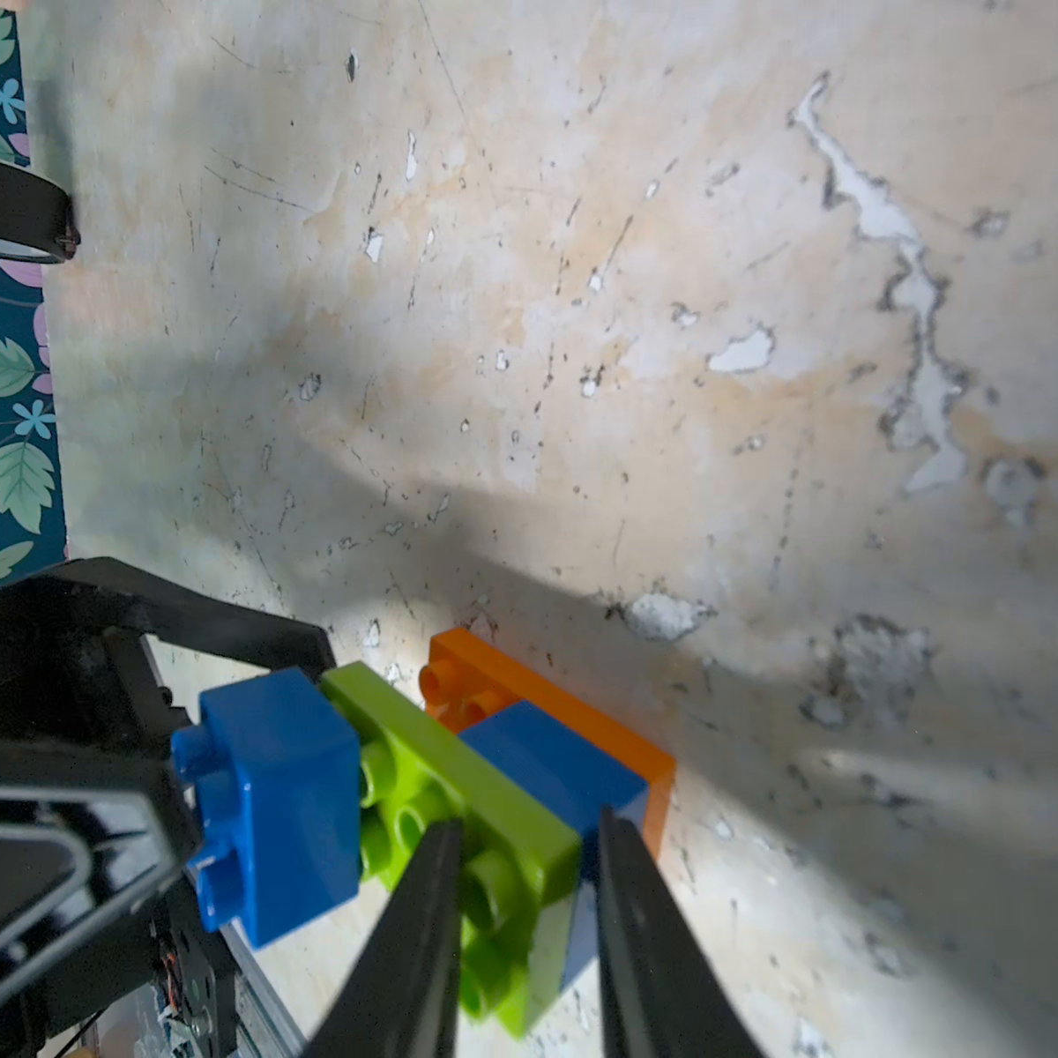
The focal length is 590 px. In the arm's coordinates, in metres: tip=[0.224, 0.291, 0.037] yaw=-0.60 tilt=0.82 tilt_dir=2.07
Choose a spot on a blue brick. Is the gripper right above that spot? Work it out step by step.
Blue brick: at (267, 762)
Where the gripper would land: (514, 855)
Gap right in the picture ~ -0.026 m
Gap up in the picture ~ 0.015 m
Picture right, in the arm's axes = (cos(yaw), sin(yaw)) = (cos(-0.60), sin(-0.60)) = (0.825, -0.565)
Picture up, in the arm's axes = (-sin(yaw), cos(yaw)) = (0.565, 0.825)
Move = gap right * picture right + gap up * picture up = -0.026 * (0.825, -0.565) + 0.015 * (0.565, 0.825) = (-0.013, 0.027) m
Goal = tip + move = (0.224, 0.291) + (-0.013, 0.027) = (0.211, 0.318) m
Distance to move = sqrt((-0.013)**2 + 0.027**2) = 0.030 m
Lined up (within 0.02 m)? 0.030 >= 0.02, so no
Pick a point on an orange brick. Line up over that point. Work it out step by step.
Orange brick: at (473, 681)
Where the gripper would land: (514, 855)
Gap right in the picture ~ -0.031 m
Gap up in the picture ~ 0.012 m
Picture right, in the arm's axes = (cos(yaw), sin(yaw)) = (cos(-0.60), sin(-0.60)) = (0.825, -0.565)
Picture up, in the arm's axes = (-sin(yaw), cos(yaw)) = (0.565, 0.825)
Move = gap right * picture right + gap up * picture up = -0.031 * (0.825, -0.565) + 0.012 * (0.565, 0.825) = (-0.019, 0.027) m
Goal = tip + move = (0.224, 0.291) + (-0.019, 0.027) = (0.205, 0.318) m
Distance to move = sqrt((-0.019)**2 + 0.027**2) = 0.033 m
Lined up before moving (within 0.02 m)? 0.033 >= 0.02, so no
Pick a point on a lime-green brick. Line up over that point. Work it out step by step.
Lime-green brick: at (426, 780)
Where the gripper would land: (514, 855)
Gap right in the picture ~ -0.013 m
Gap up in the picture ~ 0.010 m
Picture right, in the arm's axes = (cos(yaw), sin(yaw)) = (cos(-0.60), sin(-0.60)) = (0.825, -0.565)
Picture up, in the arm's axes = (-sin(yaw), cos(yaw)) = (0.565, 0.825)
Move = gap right * picture right + gap up * picture up = -0.013 * (0.825, -0.565) + 0.010 * (0.565, 0.825) = (-0.005, 0.016) m
Goal = tip + move = (0.224, 0.291) + (-0.005, 0.016) = (0.219, 0.307) m
Distance to move = sqrt((-0.005)**2 + 0.016**2) = 0.017 m
Lined up before moving (within 0.02 m)? 0.017 < 0.02, so yes
